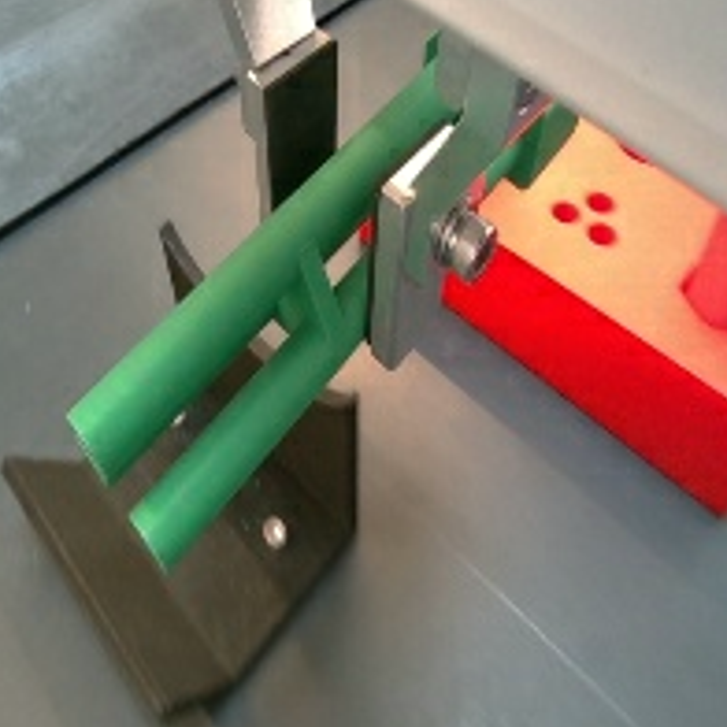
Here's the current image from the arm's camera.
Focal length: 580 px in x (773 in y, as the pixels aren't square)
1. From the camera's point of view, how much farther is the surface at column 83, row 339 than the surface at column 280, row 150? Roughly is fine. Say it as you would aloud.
Seven inches
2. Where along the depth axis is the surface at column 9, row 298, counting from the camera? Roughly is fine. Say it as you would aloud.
Fourteen inches
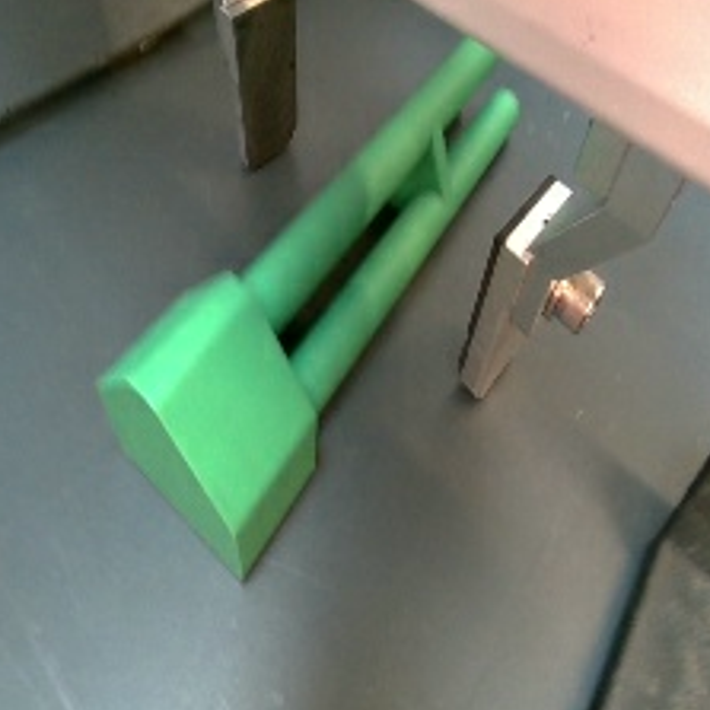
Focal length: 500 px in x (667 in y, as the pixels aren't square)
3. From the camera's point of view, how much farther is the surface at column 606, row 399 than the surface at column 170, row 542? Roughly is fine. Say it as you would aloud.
One inch
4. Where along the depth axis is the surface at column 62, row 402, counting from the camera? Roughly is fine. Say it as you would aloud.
Five inches
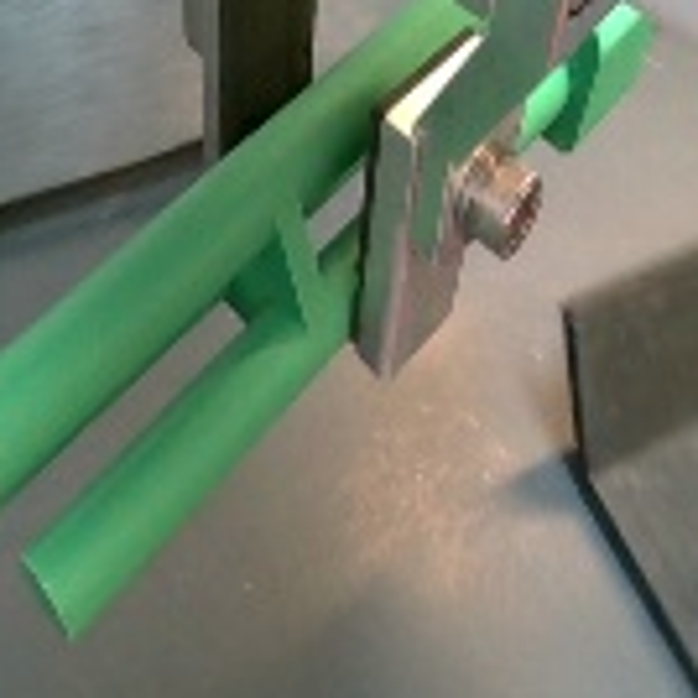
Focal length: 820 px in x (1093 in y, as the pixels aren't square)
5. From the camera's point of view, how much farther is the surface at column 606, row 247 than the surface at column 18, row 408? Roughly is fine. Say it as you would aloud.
Eight inches
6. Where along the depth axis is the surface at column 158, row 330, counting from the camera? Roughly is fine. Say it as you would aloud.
Five inches
